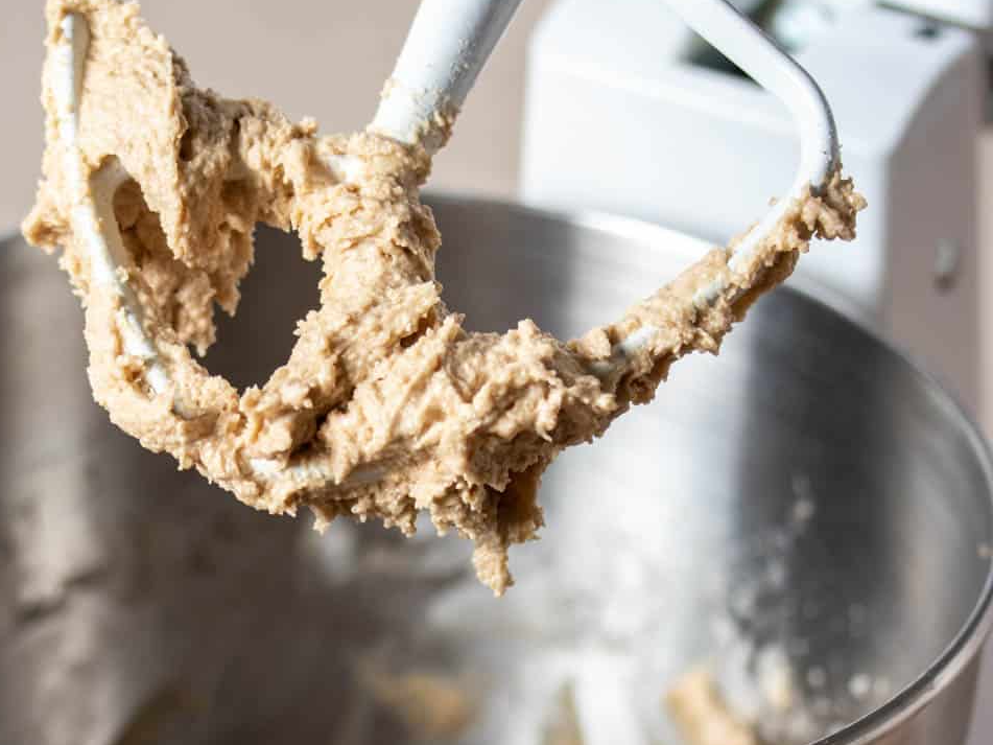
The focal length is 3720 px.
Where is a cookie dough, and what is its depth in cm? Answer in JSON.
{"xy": [379, 294], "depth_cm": 62.3}
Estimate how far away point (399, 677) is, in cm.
89.2
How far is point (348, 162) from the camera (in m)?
0.639
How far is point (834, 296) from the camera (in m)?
0.781
